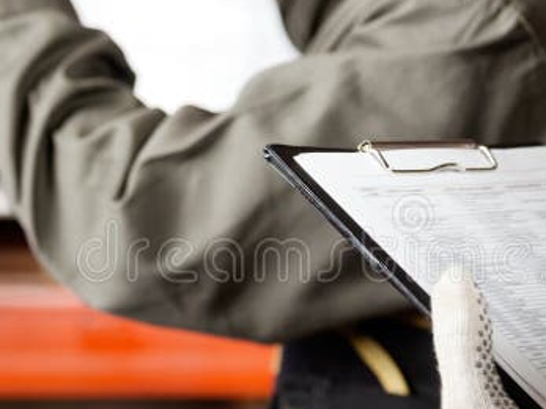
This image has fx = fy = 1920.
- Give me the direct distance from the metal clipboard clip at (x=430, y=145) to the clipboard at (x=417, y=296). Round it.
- I get 13 cm.
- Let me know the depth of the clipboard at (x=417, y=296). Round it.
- Roughly 97 cm from the viewpoint.
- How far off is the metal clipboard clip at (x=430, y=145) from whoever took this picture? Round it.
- Estimated at 107 cm.
